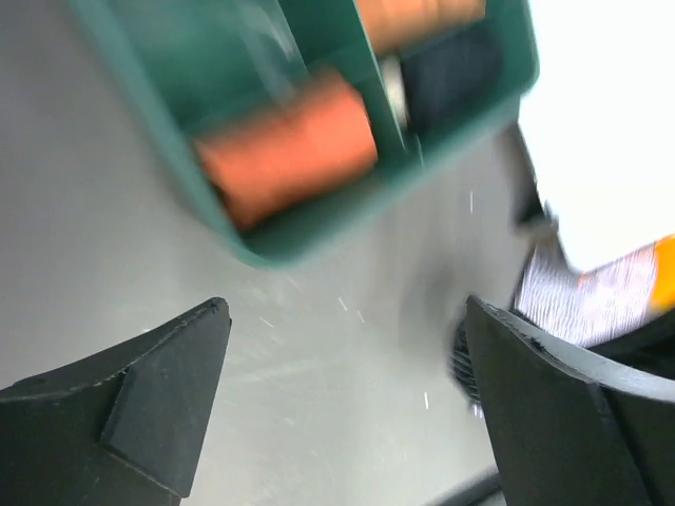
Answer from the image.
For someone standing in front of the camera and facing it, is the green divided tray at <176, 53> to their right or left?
Right
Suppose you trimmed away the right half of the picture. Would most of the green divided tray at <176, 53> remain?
Yes
